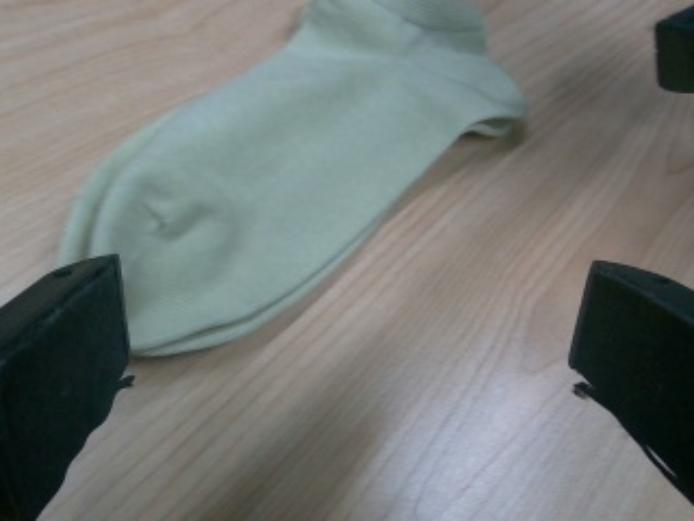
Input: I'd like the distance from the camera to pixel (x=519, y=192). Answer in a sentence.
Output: The distance between the lens and pixel (x=519, y=192) is 19.1 cm.
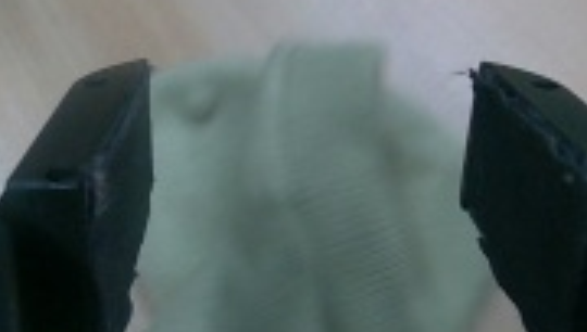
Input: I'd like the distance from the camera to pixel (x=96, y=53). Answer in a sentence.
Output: The distance between the lens and pixel (x=96, y=53) is 17.0 cm.
